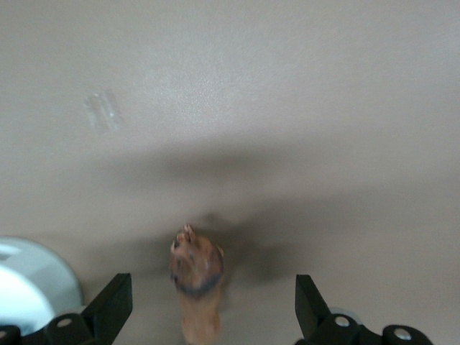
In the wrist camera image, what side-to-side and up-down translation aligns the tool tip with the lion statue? 0.011 metres left, then 0.002 metres down
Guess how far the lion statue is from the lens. approx. 0.164 metres
